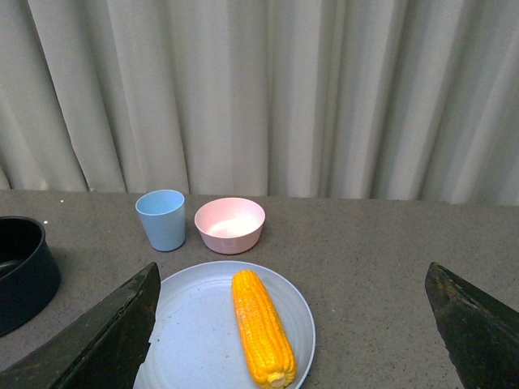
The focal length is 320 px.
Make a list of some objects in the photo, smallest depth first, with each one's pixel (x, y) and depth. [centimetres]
1. yellow corn cob: [271, 362], 31.8 cm
2. white plate: [195, 344], 38.7 cm
3. black pot: [30, 278], 41.0 cm
4. blue cup: [161, 212], 55.9 cm
5. white curtain: [367, 99], 59.4 cm
6. pink bowl: [226, 225], 59.9 cm

